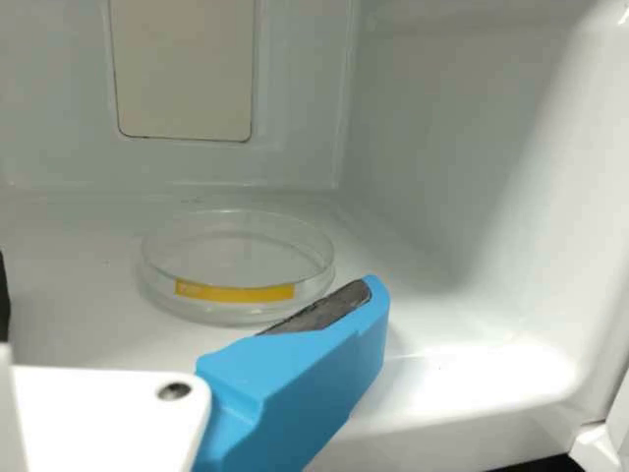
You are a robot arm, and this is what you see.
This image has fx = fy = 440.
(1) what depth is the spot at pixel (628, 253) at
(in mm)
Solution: 149 millimeters.
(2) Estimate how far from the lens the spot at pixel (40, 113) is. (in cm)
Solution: 31.4 centimeters.
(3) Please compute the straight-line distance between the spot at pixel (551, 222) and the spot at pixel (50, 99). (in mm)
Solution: 323 millimeters.
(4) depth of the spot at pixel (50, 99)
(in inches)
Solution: 12.3 inches.
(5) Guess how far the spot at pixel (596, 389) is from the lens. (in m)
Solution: 0.169 meters.
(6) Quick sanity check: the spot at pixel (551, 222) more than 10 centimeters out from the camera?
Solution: Yep.
